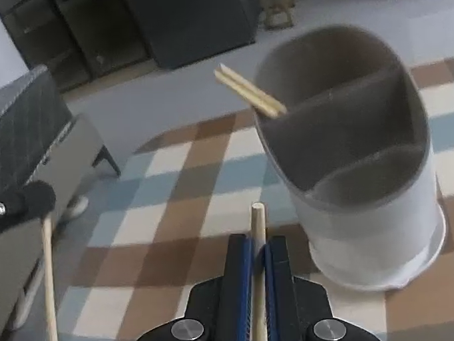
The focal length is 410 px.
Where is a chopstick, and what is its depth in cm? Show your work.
Position in the image: (253, 95)
Opposite edges: (216, 70), (281, 114)
Apparent span = sqrt((281 - 216)^2 + (114 - 70)^2) = 78 px
True span ≈ 5.5 cm
Depth = focal length * true span / apparent span = 410 * 5.5 / 78 = 28.9 cm
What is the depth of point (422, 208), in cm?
26.2
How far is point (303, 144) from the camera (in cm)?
28.9
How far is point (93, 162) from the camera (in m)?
1.21
